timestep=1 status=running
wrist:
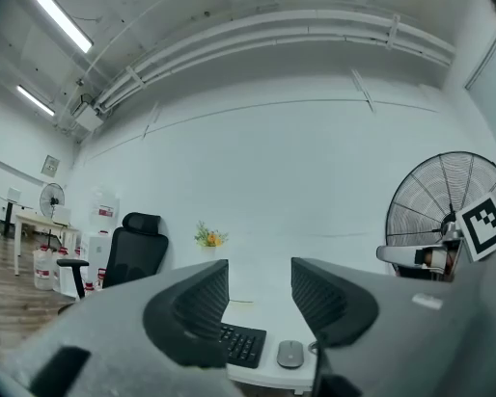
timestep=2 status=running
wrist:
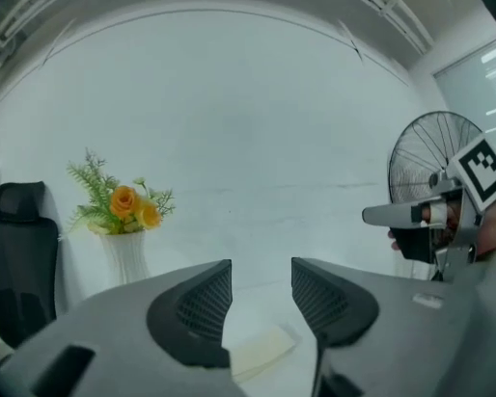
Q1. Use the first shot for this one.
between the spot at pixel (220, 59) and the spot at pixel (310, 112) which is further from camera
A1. the spot at pixel (220, 59)

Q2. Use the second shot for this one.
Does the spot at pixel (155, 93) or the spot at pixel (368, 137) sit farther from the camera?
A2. the spot at pixel (368, 137)

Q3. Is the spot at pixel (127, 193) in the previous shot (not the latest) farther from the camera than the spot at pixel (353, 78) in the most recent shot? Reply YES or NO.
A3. YES

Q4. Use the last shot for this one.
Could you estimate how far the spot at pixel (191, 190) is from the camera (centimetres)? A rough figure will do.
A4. 42 centimetres

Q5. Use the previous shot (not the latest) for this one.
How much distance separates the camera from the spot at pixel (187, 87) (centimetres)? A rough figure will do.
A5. 165 centimetres

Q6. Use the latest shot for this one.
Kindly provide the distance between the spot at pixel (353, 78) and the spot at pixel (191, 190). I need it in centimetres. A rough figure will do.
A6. 107 centimetres

